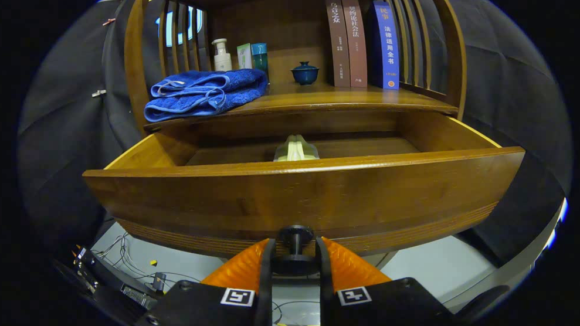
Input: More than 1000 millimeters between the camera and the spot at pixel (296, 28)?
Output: No
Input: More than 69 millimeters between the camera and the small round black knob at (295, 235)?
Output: Yes
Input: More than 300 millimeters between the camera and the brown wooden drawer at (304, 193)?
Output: No
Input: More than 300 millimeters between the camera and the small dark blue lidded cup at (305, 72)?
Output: Yes
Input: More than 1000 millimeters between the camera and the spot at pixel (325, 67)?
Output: No
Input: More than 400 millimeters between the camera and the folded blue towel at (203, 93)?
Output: No
